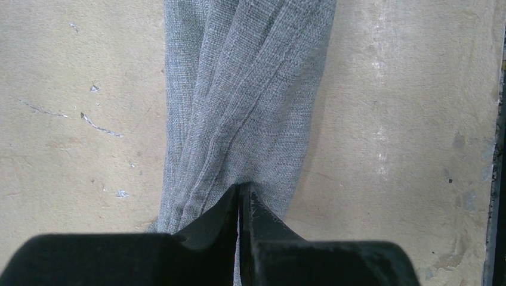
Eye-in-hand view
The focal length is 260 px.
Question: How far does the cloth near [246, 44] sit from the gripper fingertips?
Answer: Approximately 7.8 centimetres.

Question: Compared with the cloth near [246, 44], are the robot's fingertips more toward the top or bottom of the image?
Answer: Bottom.

